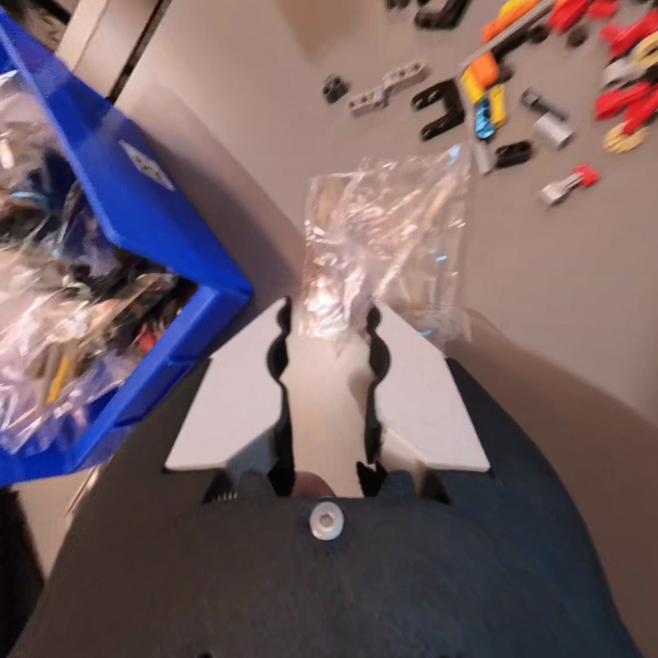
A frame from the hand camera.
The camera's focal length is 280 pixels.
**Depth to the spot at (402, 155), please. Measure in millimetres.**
166 millimetres

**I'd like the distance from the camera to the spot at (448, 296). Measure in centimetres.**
15.2 centimetres

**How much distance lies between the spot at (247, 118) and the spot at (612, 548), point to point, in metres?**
0.337 metres

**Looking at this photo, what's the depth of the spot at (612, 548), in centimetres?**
11.9 centimetres

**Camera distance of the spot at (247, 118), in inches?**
8.6 inches

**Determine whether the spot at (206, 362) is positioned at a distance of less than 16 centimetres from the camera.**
yep

